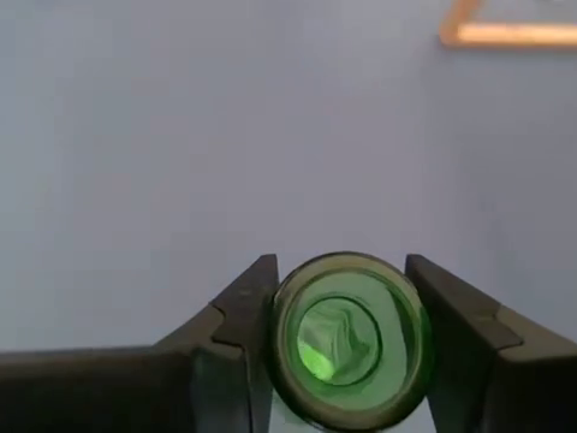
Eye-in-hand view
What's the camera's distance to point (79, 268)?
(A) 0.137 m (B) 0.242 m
(B) 0.242 m
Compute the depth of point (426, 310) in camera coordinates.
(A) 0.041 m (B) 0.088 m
(B) 0.088 m
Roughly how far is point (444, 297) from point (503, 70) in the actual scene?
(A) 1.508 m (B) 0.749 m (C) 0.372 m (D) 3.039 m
(C) 0.372 m
